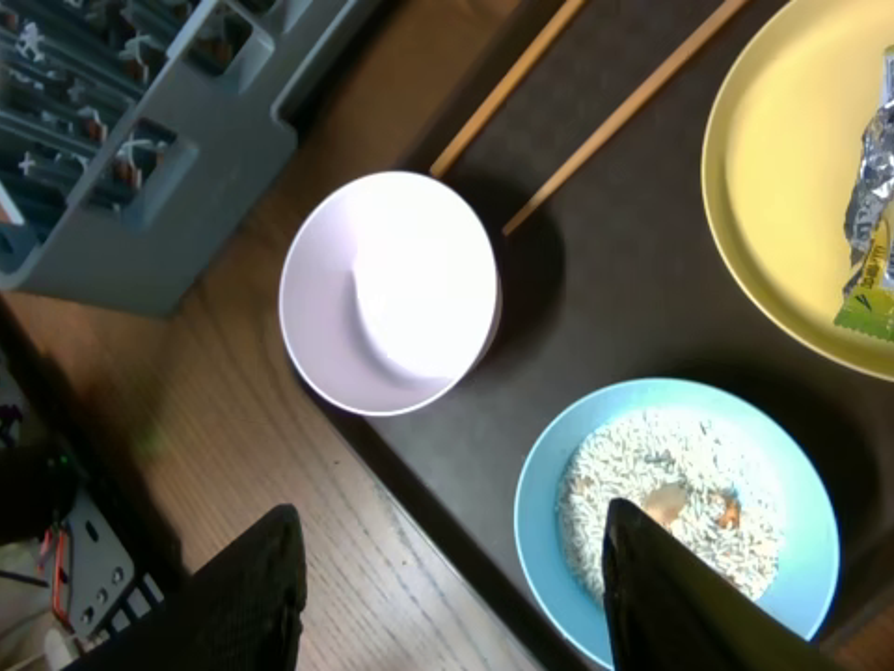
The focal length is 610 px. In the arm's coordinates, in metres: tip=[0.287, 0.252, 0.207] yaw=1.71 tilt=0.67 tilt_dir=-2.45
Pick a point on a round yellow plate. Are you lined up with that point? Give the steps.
Round yellow plate: pixel (796, 103)
Where the gripper would land, going straight down: (606, 461)
Gap right in the picture ≈ 0.087 m
Gap up in the picture ≈ 0.161 m
Picture right, in the arm's axes = (cos(yaw), sin(yaw)) = (cos(1.71), sin(1.71)) = (-0.139, 0.990)
Picture up, in the arm's axes = (-sin(yaw), cos(yaw)) = (-0.990, -0.139)
Move = gap right · picture right + gap up · picture up = 0.087 · (-0.139, 0.990) + 0.161 · (-0.990, -0.139) = (-0.171, 0.064) m
Goal = tip + move = (0.287, 0.252) + (-0.171, 0.064) = (0.116, 0.316) m
Length of the move = √((-0.171)² + 0.064²) = 0.183 m
Lined up (within 0.02 m)? 0.183 ≥ 0.02, so no
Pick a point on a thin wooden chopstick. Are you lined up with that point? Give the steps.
Thin wooden chopstick: pixel (693, 47)
Where the gripper would land, going straight down: (606, 461)
Gap right in the picture ≈ 0.046 m
Gap up in the picture ≈ 0.198 m
Picture right, in the arm's axes = (cos(yaw), sin(yaw)) = (cos(1.71), sin(1.71)) = (-0.139, 0.990)
Picture up, in the arm's axes = (-sin(yaw), cos(yaw)) = (-0.990, -0.139)
Move = gap right · picture right + gap up · picture up = 0.046 · (-0.139, 0.990) + 0.198 · (-0.990, -0.139) = (-0.202, 0.018) m
Goal = tip + move = (0.287, 0.252) + (-0.202, 0.018) = (0.085, 0.270) m
Length of the move = √((-0.202)² + 0.018²) = 0.203 m
Lined up (within 0.02 m)? 0.203 ≥ 0.02, so no
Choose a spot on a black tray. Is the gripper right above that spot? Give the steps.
Black tray: pixel (626, 306)
Where the gripper would land, going straight down: (606, 461)
Gap right in the picture ≈ 0.009 m
Gap up in the picture ≈ 0.073 m
Picture right, in the arm's axes = (cos(yaw), sin(yaw)) = (cos(1.71), sin(1.71)) = (-0.139, 0.990)
Picture up, in the arm's axes = (-sin(yaw), cos(yaw)) = (-0.990, -0.139)
Move = gap right · picture right + gap up · picture up = 0.009 · (-0.139, 0.990) + 0.073 · (-0.990, -0.139) = (-0.074, -0.001) m
Goal = tip + move = (0.287, 0.252) + (-0.074, -0.001) = (0.213, 0.251) m
Length of the move = √((-0.074)² + (-0.001)²) = 0.074 m
Lined up (within 0.02 m)? 0.074 ≥ 0.02, so no
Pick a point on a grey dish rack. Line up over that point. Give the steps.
Grey dish rack: pixel (125, 151)
Where the gripper would land, going straight down: (606, 461)
Gap right in the picture ≈ -0.231 m
Gap up in the picture ≈ 0.156 m
Picture right, in the arm's axes = (cos(yaw), sin(yaw)) = (cos(1.71), sin(1.71)) = (-0.139, 0.990)
Picture up, in the arm's axes = (-sin(yaw), cos(yaw)) = (-0.990, -0.139)
Move = gap right · picture right + gap up · picture up = -0.231 · (-0.139, 0.990) + 0.156 · (-0.990, -0.139) = (-0.122, -0.250) m
Goal = tip + move = (0.287, 0.252) + (-0.122, -0.250) = (0.165, 0.002) m
Length of the move = √((-0.122)² + (-0.250)²) = 0.278 m
Lined up before moving (within 0.02 m)? 0.278 ≥ 0.02, so no
